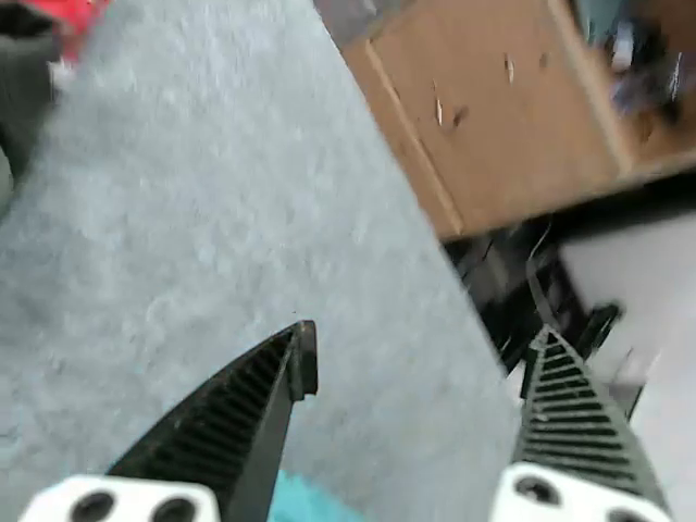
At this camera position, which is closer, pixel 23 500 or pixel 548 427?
pixel 548 427

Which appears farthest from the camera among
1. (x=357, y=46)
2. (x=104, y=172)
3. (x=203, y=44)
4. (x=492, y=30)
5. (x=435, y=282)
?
(x=357, y=46)

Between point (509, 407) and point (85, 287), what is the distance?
1.084ft

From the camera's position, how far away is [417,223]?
401mm

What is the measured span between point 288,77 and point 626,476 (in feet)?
1.133

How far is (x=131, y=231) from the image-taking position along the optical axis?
0.280m

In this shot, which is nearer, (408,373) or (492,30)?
(408,373)

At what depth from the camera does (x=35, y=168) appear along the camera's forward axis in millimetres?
264

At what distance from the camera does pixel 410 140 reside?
117.1 centimetres

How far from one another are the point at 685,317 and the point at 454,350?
1088 mm

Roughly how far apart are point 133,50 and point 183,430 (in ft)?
0.946

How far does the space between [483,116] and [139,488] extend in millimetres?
1063

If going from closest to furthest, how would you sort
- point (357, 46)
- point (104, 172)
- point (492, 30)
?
1. point (104, 172)
2. point (492, 30)
3. point (357, 46)

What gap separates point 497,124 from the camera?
1.014 meters

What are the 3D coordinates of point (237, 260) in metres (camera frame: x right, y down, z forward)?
(-0.062, 0.003, 0.310)

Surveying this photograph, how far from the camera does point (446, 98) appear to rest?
106.9 centimetres

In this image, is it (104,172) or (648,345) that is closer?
(104,172)

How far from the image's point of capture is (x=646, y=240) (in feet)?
4.500

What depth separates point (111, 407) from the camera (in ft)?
0.834

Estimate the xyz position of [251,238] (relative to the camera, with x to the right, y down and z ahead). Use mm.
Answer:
(-54, -11, 319)

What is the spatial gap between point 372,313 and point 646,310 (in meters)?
1.203

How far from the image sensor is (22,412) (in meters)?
0.234

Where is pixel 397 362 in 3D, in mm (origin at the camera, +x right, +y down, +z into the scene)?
(45, 78, 359)
